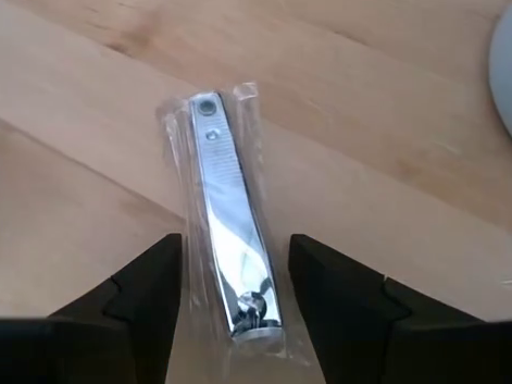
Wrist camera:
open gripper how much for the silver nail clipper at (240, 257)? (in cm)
Looks like 1.5 centimeters.

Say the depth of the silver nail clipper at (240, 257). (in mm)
Around 106 millimeters.

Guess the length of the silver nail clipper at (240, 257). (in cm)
Around 8.2 centimeters long.

